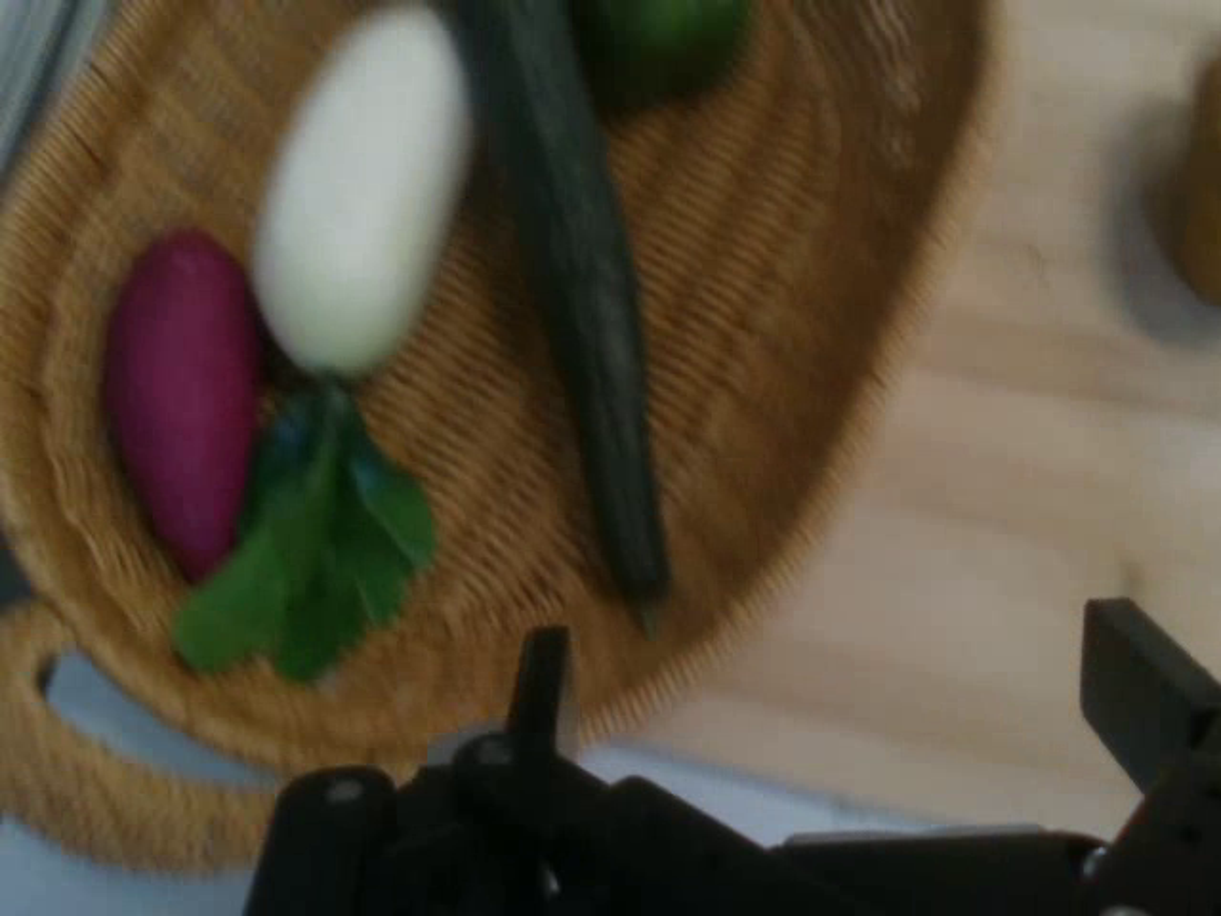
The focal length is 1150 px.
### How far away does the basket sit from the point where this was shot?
38.6 cm

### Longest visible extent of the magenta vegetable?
11.1 cm

